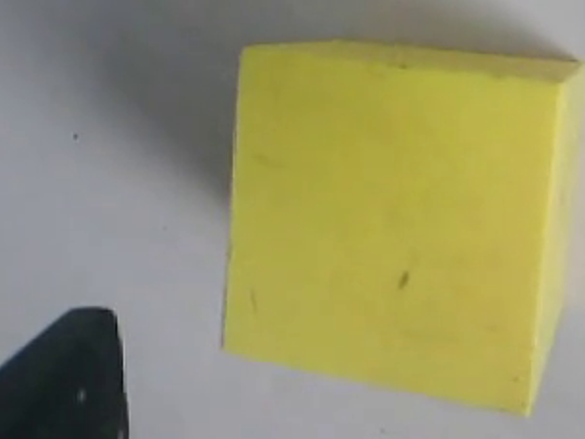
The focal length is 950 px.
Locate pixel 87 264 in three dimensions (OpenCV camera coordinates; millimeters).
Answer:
(-56, 12, 271)

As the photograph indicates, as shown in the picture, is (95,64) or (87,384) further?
(95,64)

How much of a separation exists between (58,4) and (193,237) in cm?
7.3

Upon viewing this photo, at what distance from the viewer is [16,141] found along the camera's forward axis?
0.892ft

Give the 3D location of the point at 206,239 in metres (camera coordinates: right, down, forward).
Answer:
(-0.023, 0.005, 0.257)

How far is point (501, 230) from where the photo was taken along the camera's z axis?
0.164m

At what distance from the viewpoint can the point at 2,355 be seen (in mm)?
287

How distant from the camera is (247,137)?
17.9 centimetres

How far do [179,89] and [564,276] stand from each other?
4.29 inches

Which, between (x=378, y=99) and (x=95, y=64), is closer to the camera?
(x=378, y=99)

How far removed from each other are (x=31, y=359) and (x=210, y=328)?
0.514 ft

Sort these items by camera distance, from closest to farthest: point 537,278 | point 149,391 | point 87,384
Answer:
point 87,384 < point 537,278 < point 149,391

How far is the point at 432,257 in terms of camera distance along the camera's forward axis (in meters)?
0.170

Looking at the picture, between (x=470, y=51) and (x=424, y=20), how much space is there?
0.53 inches

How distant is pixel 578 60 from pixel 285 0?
7.4 cm

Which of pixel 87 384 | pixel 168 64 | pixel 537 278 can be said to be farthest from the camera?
pixel 168 64

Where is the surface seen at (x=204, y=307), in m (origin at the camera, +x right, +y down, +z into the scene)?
(-0.023, 0.023, 0.261)

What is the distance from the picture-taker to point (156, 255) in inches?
10.37

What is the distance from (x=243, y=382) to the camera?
0.857ft

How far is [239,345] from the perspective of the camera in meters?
0.188

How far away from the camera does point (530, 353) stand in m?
0.167

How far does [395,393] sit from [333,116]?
99mm

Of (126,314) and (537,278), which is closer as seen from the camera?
(537,278)
